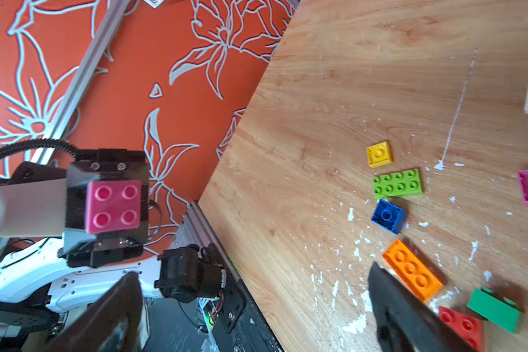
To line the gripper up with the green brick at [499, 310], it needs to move 22 centimetres right.
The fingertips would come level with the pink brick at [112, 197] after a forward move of 8 centimetres.
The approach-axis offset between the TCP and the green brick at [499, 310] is 8 centimetres.
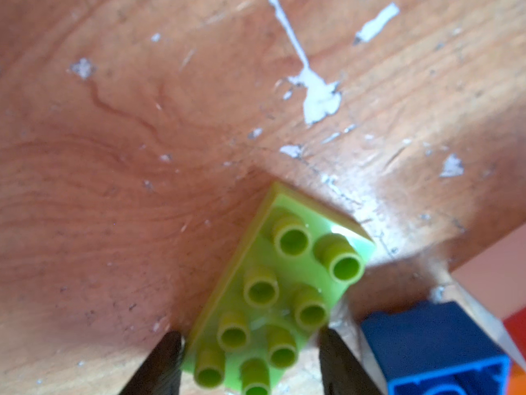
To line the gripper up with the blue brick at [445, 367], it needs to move 5 centimetres right.
